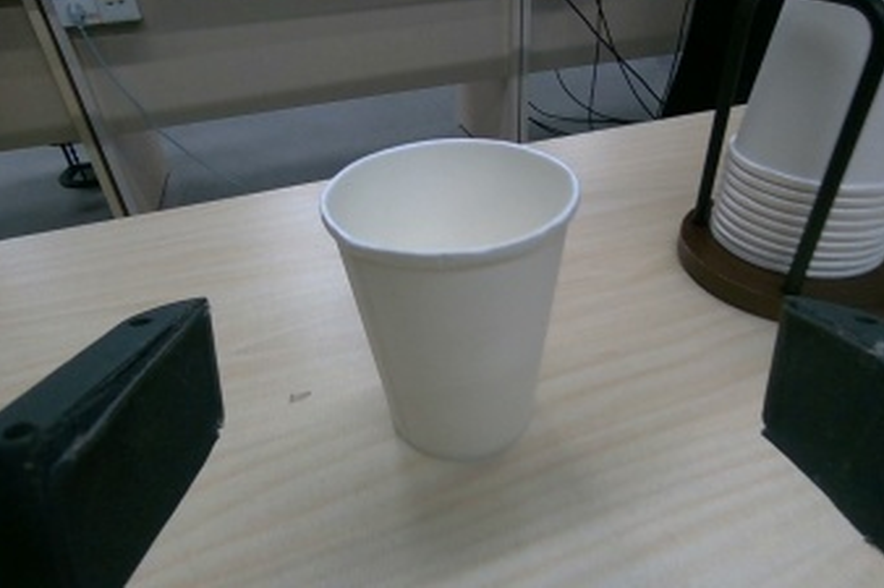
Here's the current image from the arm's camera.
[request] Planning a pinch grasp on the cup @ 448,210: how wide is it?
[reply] 5.9 cm.
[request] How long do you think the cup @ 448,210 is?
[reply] 10.3 cm.
